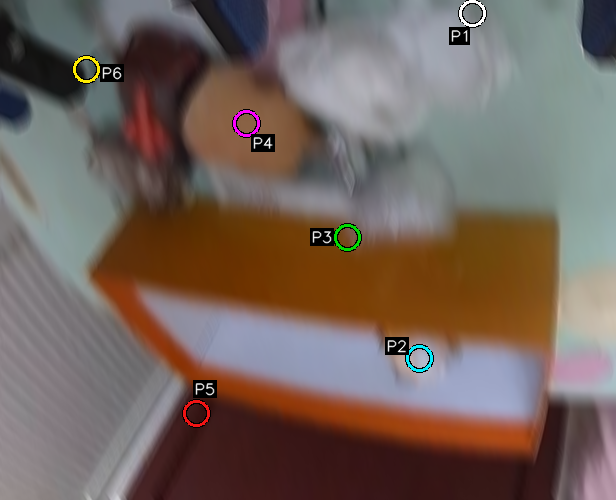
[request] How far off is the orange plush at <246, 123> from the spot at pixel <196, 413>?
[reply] Just about 989 millimetres.
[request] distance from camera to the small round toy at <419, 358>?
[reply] About 271 millimetres.
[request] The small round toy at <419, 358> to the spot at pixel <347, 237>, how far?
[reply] My estimate is 96 millimetres.
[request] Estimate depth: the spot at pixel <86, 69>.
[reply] I'd estimate 241 millimetres.
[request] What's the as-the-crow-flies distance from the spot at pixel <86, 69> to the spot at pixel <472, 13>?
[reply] 204 millimetres or so.
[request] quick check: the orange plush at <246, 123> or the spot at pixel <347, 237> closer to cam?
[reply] Should be the orange plush at <246, 123>.
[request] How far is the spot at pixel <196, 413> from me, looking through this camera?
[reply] I'd say 1054 millimetres.
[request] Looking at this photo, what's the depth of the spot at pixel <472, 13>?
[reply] It's 140 millimetres away.
